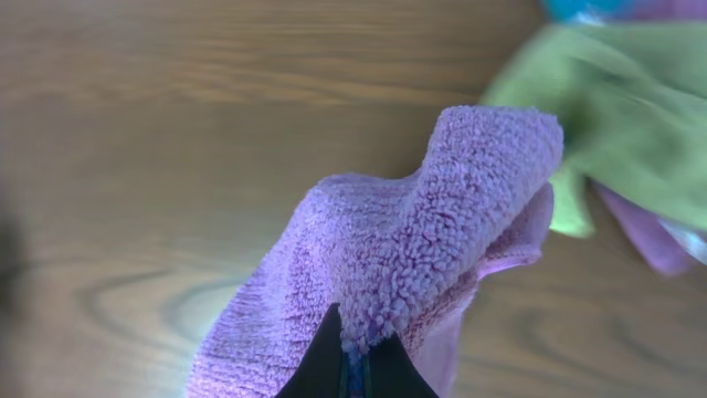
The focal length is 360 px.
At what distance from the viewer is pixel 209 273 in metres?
0.355

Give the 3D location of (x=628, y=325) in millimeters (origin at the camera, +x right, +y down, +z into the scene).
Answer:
(231, 107, 295)

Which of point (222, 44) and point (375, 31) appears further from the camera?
point (222, 44)

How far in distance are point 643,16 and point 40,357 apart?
650 mm

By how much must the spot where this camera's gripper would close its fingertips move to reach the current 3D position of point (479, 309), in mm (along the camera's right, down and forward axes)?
(114, 63, 220)

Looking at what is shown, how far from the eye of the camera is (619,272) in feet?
0.991

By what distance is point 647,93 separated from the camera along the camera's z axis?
24.6cm

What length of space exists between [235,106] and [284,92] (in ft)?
0.179

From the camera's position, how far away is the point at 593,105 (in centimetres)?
26.7

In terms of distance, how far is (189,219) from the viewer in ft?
1.203

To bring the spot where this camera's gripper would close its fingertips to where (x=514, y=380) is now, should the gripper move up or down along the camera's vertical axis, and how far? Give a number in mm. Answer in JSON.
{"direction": "down", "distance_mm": 121}

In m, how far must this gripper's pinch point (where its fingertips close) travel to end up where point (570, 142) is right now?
0.260

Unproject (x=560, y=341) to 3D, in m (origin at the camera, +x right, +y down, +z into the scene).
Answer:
(0.178, 0.122, 0.301)

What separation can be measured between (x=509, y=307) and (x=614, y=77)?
7.80 inches

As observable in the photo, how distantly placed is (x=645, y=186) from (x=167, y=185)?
422mm

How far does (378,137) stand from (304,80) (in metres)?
0.100

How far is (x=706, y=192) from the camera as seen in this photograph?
0.243 meters

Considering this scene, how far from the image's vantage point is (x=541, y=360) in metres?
0.301

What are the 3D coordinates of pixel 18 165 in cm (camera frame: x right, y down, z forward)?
(-38.0, -3.7, 40.7)

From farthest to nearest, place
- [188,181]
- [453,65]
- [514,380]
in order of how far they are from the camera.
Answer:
[188,181]
[453,65]
[514,380]

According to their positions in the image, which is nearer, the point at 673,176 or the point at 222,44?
the point at 673,176

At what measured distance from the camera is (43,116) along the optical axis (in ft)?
1.350

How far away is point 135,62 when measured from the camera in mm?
404

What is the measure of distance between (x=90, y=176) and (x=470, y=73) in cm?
41.6

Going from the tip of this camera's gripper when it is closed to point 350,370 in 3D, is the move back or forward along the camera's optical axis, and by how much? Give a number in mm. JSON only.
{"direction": "back", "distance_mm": 30}

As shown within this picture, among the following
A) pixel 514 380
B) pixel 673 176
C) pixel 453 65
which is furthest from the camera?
pixel 453 65

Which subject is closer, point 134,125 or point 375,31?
point 375,31
